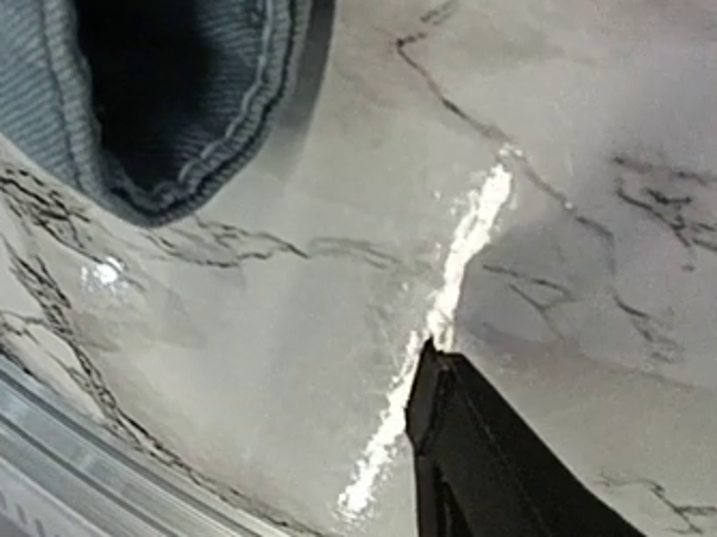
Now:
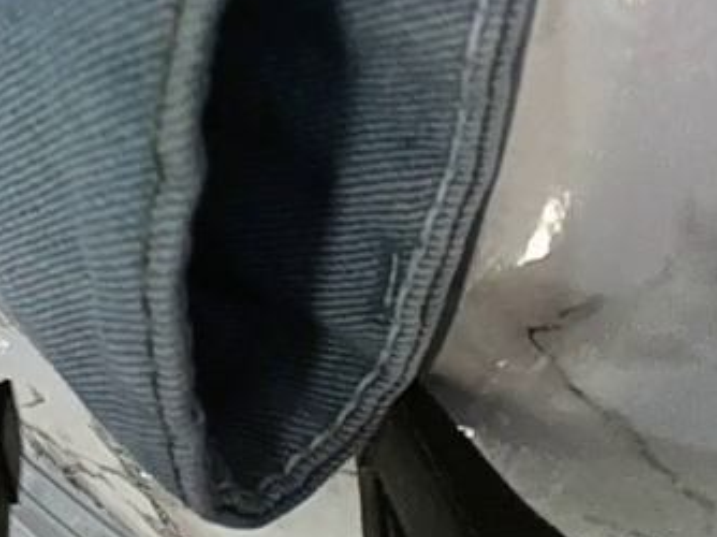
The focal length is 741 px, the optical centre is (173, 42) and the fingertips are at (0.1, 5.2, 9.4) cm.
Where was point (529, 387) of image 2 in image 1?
[406, 105]
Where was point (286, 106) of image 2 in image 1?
out of view
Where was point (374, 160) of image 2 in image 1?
out of view
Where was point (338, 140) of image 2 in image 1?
out of view
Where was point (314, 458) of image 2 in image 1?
[206, 165]
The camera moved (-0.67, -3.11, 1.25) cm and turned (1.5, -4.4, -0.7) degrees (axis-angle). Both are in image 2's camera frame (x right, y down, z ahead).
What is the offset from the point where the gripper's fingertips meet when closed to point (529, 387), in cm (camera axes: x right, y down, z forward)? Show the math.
In image 1: (406, 105)
Lens distortion: too large to triangulate
Depth: about 7.8 cm
Right of the camera: about 4.4 cm
Down from the camera: about 4.3 cm
From the fingertips = (right, down, depth) - fingertips = (4.4, 4.3, 7.8) - (0.1, 5.2, 9.4) = (4.3, -0.9, -1.6) cm
Would the fingertips close on that exact spot? maybe
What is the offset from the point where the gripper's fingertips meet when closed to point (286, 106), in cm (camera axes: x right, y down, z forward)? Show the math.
In image 1: out of view, so can't triangulate
Depth: about 8.2 cm
Right of the camera = (x - centre x) * depth / focal length = (286 - 173) * 8.2 / 741 = 1.3 cm
Down from the camera = (y - centre y) * depth / focal length = (106 - 42) * 8.2 / 741 = 0.7 cm
From the fingertips = (right, down, depth) - fingertips = (1.3, 0.7, 8.2) - (0.1, 5.2, 9.4) = (1.2, -4.5, -1.2) cm
Would the fingertips close on that exact spot? no
